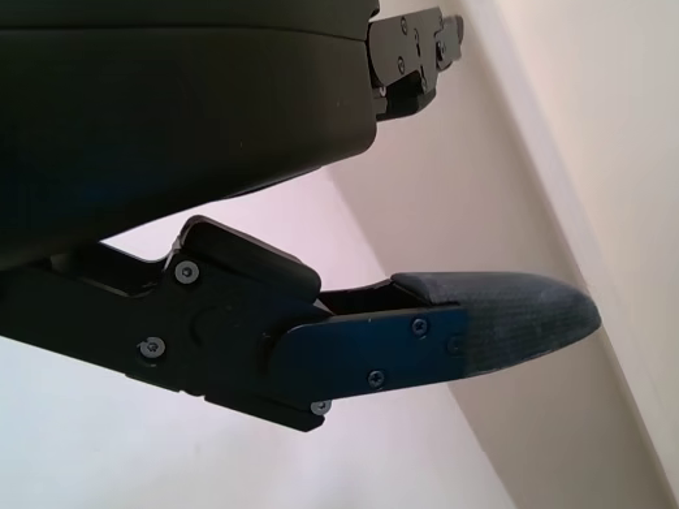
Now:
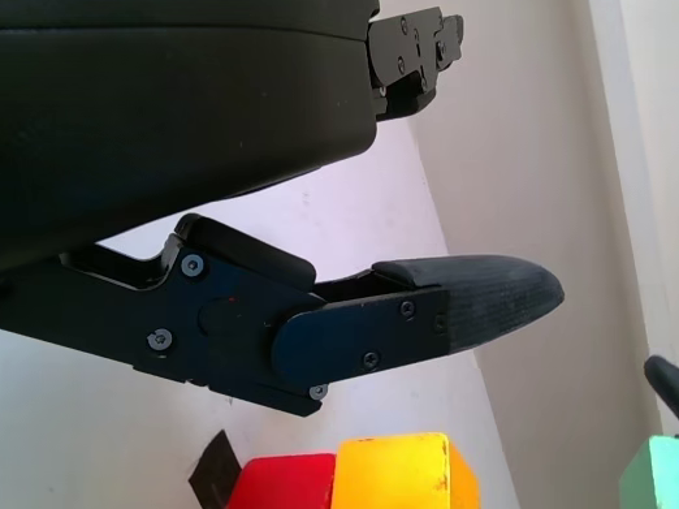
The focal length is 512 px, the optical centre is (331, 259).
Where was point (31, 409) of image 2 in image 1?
out of view
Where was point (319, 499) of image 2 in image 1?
out of view
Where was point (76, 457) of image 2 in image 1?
out of view
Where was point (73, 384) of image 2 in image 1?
out of view
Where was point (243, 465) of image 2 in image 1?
out of view
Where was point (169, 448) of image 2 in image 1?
out of view
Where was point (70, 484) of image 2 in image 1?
out of view
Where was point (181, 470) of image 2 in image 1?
out of view
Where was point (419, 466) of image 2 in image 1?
out of view
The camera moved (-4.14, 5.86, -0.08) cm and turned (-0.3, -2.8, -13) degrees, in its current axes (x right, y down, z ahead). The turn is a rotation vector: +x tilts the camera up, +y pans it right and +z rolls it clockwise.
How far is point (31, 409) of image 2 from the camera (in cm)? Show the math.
Same point in image 1: out of view, so can't triangulate
Estimated depth ~ 14.6 cm
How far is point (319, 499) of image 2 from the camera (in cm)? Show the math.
Same point in image 1: out of view, so can't triangulate
Estimated depth ~ 18.6 cm
